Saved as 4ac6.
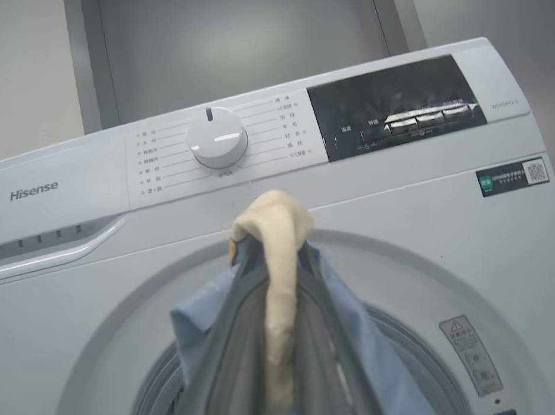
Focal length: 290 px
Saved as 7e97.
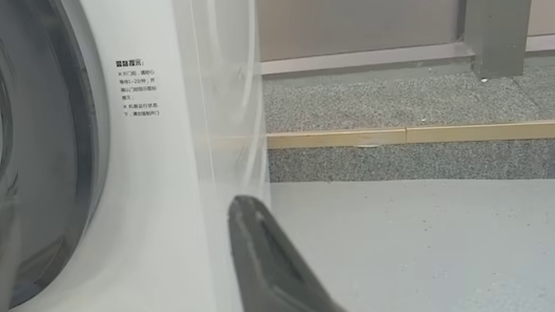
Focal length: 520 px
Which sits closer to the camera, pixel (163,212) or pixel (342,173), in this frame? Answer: Pixel (163,212) is closer.
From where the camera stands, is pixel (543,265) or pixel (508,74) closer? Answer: The nearer one is pixel (543,265).
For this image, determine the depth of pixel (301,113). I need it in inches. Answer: Looks like 47.4 inches.
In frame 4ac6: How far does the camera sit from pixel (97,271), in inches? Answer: Its depth is about 11.2 inches.
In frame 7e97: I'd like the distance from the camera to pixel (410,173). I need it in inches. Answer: About 46.1 inches from the camera.
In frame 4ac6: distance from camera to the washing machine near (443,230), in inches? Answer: That's 9.9 inches.
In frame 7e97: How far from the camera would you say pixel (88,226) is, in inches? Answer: Depth: 18.5 inches.
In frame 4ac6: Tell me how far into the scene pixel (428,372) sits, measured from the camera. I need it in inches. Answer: It's about 10.1 inches away.
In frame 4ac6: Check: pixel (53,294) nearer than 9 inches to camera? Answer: no
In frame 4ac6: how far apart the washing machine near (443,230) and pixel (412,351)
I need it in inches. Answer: roughly 4.4 inches
